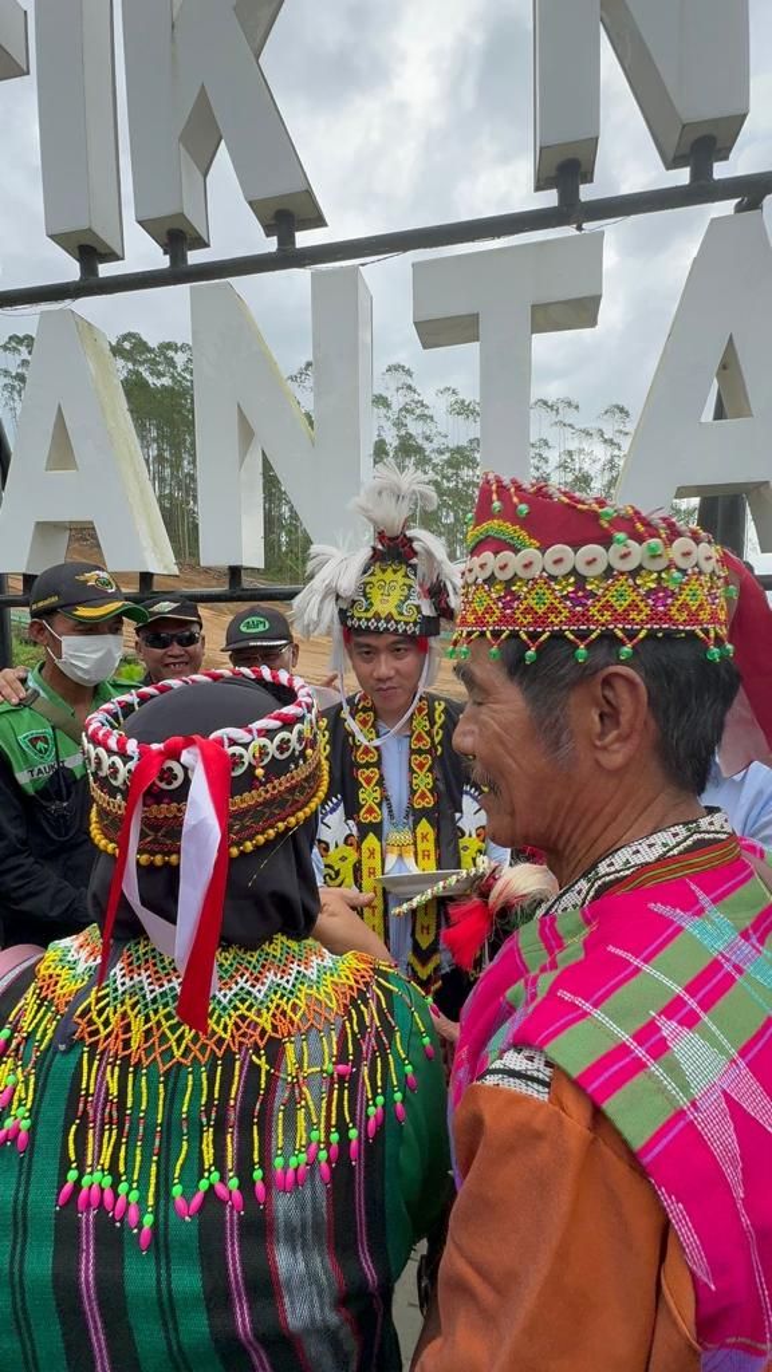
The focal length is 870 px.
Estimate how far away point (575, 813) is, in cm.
80.4
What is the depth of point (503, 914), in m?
1.20
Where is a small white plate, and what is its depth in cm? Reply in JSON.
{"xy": [422, 882], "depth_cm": 146.2}
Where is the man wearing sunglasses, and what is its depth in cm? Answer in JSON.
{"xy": [170, 639], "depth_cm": 255.5}
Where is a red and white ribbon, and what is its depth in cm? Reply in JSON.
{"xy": [193, 870], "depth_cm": 75.0}
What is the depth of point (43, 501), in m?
2.24
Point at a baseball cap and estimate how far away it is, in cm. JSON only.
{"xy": [81, 594], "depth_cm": 195.0}
